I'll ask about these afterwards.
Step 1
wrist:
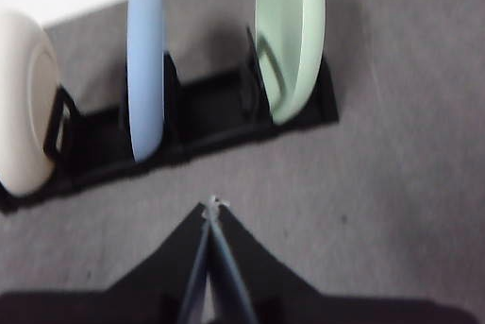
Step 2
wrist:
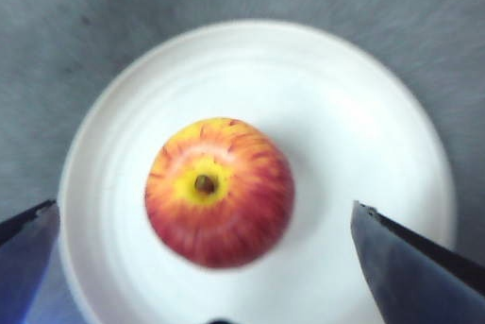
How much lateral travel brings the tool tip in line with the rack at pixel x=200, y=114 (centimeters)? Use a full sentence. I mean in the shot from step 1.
Measured left/right from the fingertips, the rack at pixel x=200, y=114 sits 1.7 cm to the left.

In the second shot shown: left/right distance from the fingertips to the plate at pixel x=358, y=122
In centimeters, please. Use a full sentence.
Relative to the jaws, the side-to-side position of the plate at pixel x=358, y=122 is 8.2 cm to the right.

